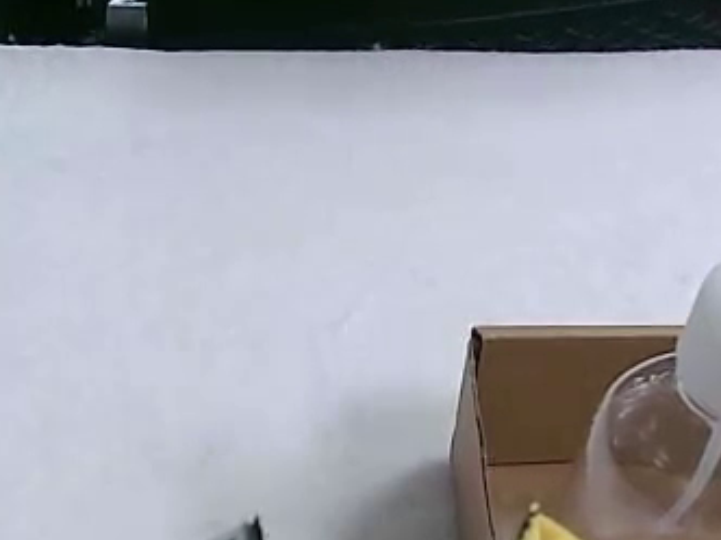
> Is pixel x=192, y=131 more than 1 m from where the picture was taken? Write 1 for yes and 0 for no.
0
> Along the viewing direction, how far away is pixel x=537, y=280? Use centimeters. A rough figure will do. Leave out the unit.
35
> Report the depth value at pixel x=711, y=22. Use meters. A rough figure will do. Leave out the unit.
0.70
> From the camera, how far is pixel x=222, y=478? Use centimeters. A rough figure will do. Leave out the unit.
28
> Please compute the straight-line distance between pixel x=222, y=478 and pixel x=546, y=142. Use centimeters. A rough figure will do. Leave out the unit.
21
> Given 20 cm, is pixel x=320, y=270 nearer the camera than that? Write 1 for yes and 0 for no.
0
